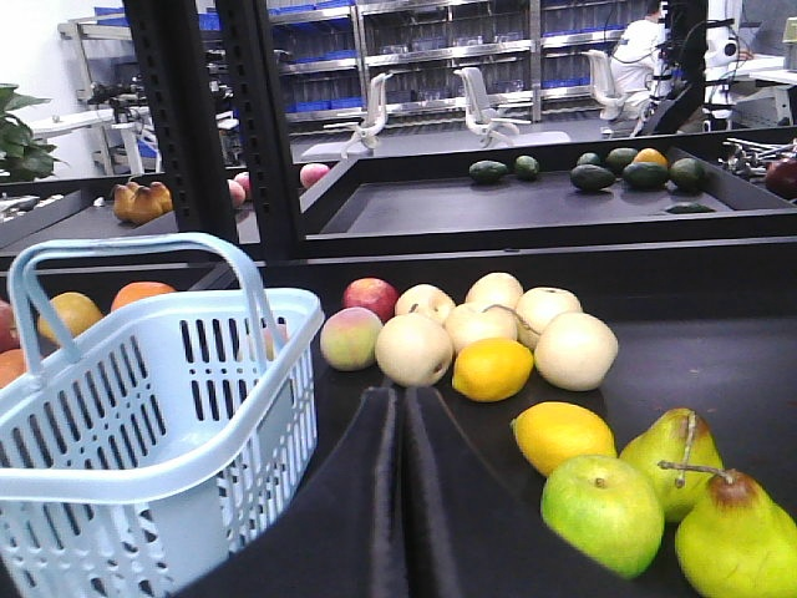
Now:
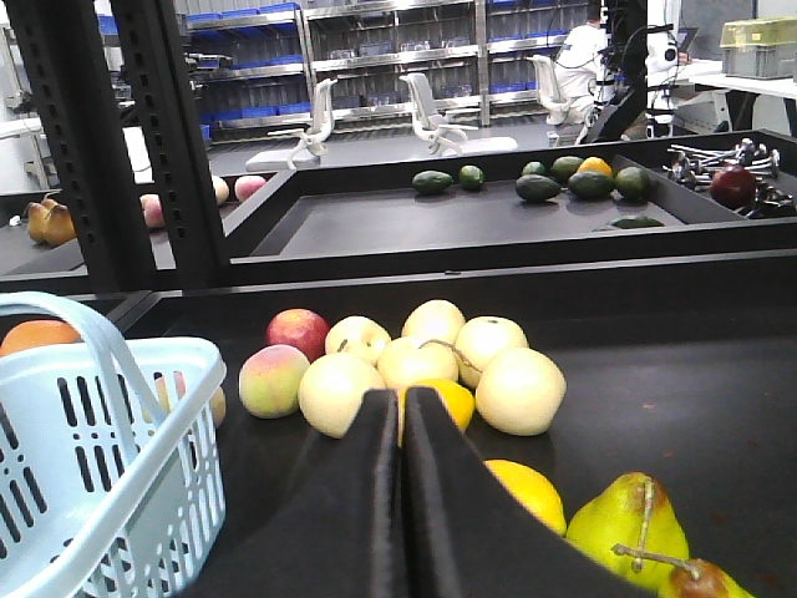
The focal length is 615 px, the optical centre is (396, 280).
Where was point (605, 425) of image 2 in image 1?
[654, 385]
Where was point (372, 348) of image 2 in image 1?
[439, 312]
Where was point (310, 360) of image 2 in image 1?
[384, 321]
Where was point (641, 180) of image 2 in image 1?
[696, 170]
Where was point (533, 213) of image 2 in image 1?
[587, 201]
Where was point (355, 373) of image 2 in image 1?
[425, 331]
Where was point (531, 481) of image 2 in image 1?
[586, 419]
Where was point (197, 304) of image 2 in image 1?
[279, 273]
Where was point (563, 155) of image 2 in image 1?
[618, 146]
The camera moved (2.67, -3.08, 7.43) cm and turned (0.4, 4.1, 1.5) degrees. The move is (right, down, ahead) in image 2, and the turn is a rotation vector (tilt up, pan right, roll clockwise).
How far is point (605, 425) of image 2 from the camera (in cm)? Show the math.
In image 1: (654, 385)
Lens distortion: small
Without the rotation = (654, 385) rotated by (-0.4, -4.1, -1.5) degrees = (607, 380)
Parallax in y = 380 - 425 = -45 px
Pixels from centre = 380 - 280 = 100 px
Depth = (focal length · move down - pixels from centre · move ahead) / parallax = (615 · (-3.08) - 100 · 7.43) / (-45) = (-1894.2 - 743) / (-45) = -2637.2 / (-45) = 58.6 cm
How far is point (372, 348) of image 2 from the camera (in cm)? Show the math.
In image 1: (439, 312)
Lens distortion: small
Without the rotation = (439, 312) rotated by (-0.4, -4.1, -1.5) degrees = (396, 316)
Parallax in y = 316 - 348 = -32 px
Pixels from centre = 316 - 280 = 36 px
Depth = (focal length · move down - pixels from centre · move ahead) / parallax = (615 · (-3.08) - 36 · 7.43) / (-32) = (-1894.2 - 267.48) / (-32) = -2161.68 / (-32) = 67.6 cm
